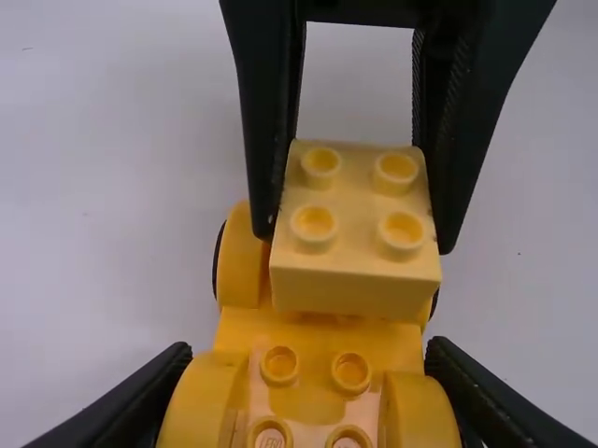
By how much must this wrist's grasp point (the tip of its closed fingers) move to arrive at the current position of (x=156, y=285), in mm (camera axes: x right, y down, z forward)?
(-51, -15, 26)

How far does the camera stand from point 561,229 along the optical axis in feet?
0.458

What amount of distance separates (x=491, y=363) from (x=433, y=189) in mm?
62

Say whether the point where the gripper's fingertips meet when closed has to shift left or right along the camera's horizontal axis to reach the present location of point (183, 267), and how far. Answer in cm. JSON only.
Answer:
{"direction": "left", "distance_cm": 4.3}

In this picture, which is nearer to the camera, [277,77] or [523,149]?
[277,77]

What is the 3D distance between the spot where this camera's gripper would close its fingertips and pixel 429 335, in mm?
41

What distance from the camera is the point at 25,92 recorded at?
19.3 centimetres

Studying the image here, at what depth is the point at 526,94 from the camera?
0.201 meters

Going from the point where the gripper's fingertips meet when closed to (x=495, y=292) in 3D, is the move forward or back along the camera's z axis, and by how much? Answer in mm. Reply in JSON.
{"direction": "forward", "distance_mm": 27}

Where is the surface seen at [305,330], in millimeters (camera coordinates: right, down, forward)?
(-1, 25, 89)

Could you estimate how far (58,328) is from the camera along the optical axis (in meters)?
0.111

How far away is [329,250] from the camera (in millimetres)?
72

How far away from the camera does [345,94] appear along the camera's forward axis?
7.74 inches

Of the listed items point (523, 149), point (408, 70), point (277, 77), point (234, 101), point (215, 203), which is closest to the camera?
point (277, 77)

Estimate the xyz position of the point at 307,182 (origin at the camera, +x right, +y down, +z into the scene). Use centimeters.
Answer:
(0.0, -1.0, 8.0)

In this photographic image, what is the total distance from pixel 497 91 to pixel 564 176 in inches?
4.73

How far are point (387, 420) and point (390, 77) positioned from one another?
0.187 metres

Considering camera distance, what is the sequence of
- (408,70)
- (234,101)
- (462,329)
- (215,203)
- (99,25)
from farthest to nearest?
(99,25), (408,70), (234,101), (215,203), (462,329)

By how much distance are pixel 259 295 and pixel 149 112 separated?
13.5 centimetres

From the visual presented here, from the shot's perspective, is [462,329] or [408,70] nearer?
[462,329]

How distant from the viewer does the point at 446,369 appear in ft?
0.260

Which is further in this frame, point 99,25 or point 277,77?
point 99,25

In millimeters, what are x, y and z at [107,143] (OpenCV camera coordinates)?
(-92, -39, 167)

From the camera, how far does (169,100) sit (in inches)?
7.49

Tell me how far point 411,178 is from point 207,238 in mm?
82

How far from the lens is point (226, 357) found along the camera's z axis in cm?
8.1
